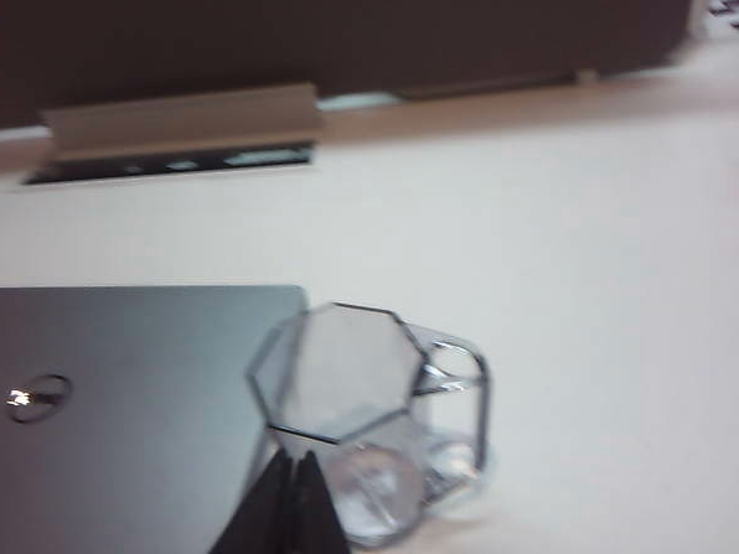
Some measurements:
The fingertips would draw level with the laptop after a forward move of 7.1 in.
Centering the tool tip on the laptop calls for a sideways translation of 5.7 in left.
